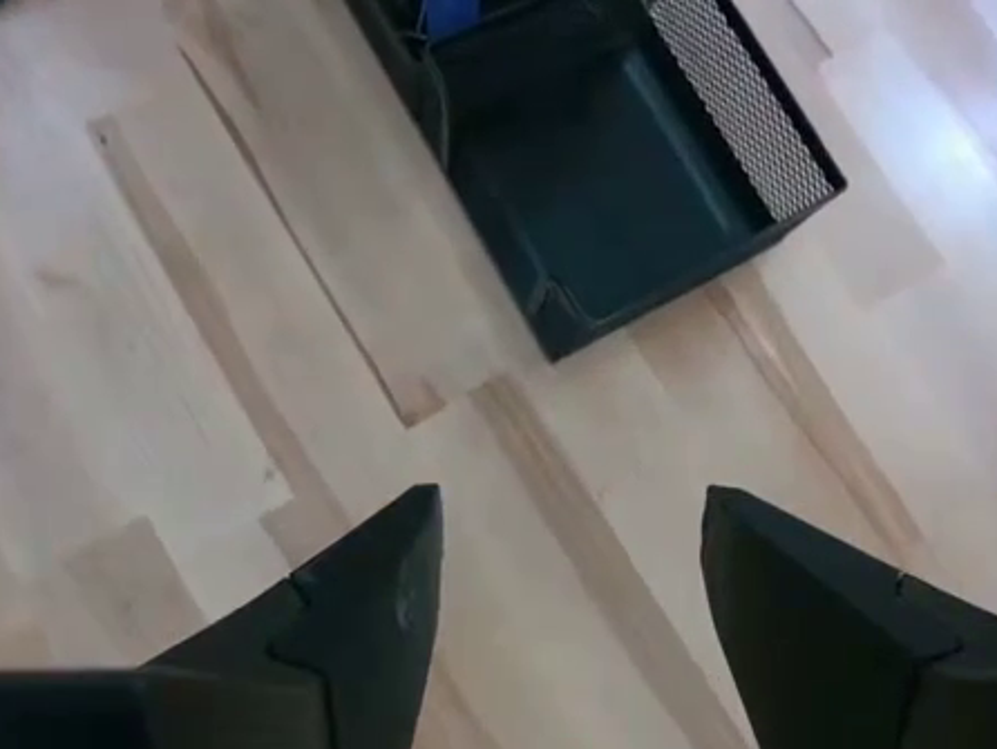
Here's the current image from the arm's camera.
Quick one: fingertip distance to the organizer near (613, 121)?
(A) 11 cm
(B) 22 cm
(C) 44 cm
-> B
